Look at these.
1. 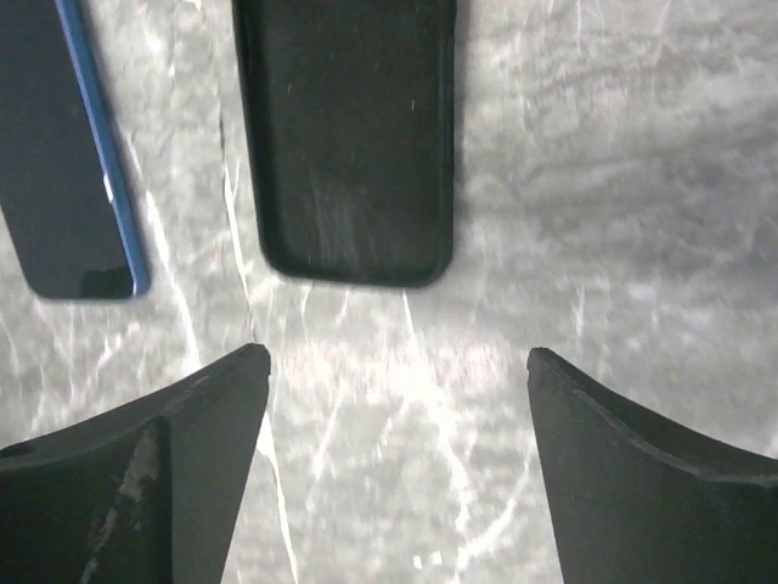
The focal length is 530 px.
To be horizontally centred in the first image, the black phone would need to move right.
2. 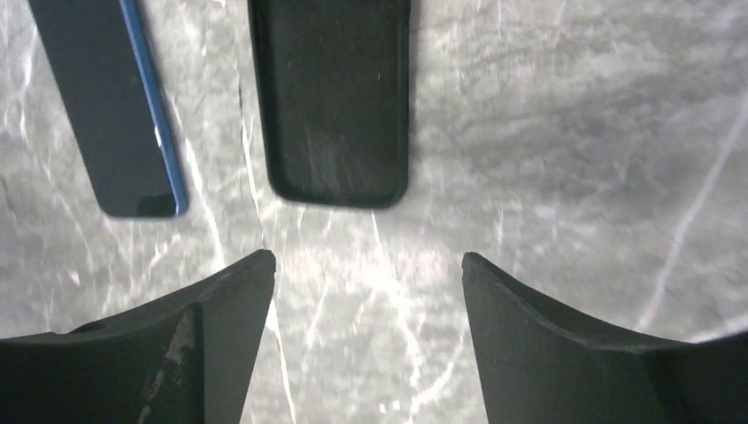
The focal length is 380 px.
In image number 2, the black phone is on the left.
